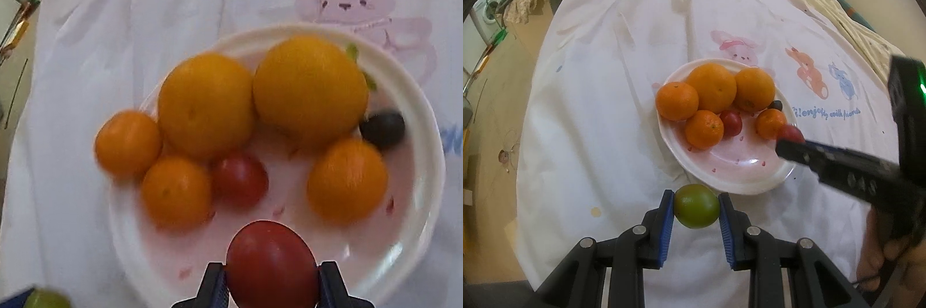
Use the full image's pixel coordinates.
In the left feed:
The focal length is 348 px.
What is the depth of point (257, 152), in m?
0.216
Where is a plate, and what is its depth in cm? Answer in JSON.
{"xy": [421, 238], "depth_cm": 14.5}
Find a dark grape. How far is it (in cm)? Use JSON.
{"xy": [383, 129], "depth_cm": 16.8}
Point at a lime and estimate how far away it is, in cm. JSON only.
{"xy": [46, 307], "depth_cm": 13.2}
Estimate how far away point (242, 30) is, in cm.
23.8
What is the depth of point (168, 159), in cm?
19.4
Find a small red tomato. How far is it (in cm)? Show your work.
Position in the image: (239, 180)
Edge pixels: (240, 152), (240, 209)
Span in the image = 209 - 152 = 57 px
Real span: about 3.2 cm
Depth = focal length * real span / span in the image = 348 * 3.2 / 57 = 19.5 cm
